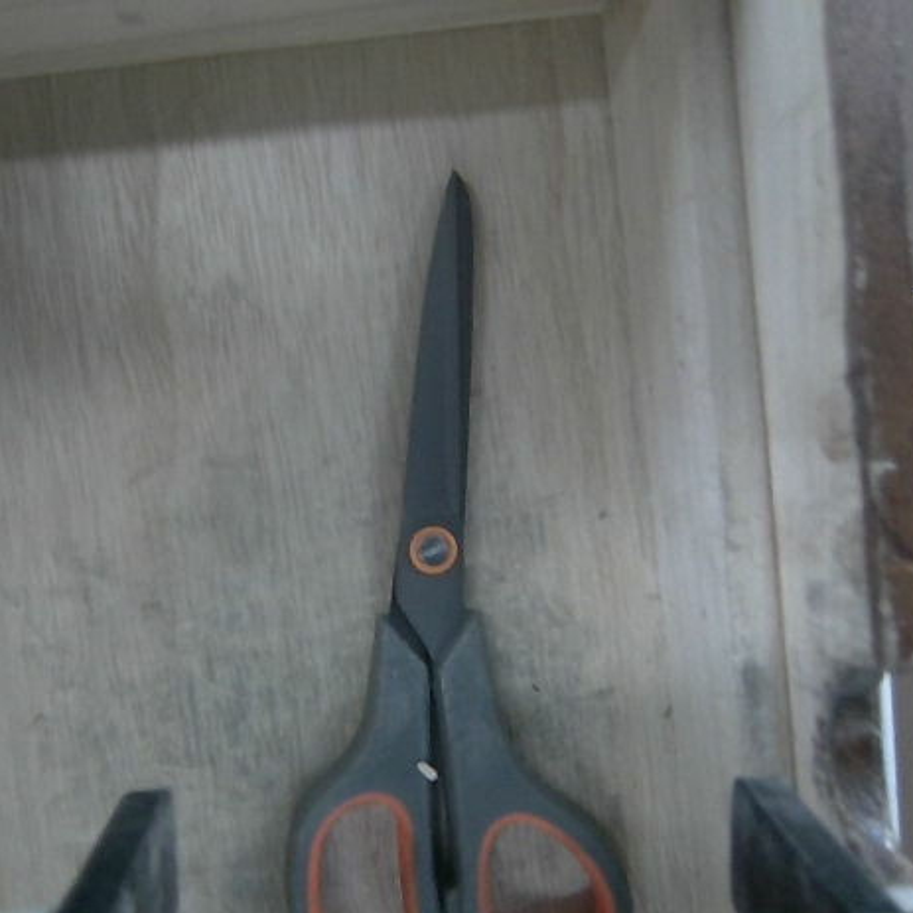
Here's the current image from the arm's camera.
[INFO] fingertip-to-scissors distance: 3.9 cm.
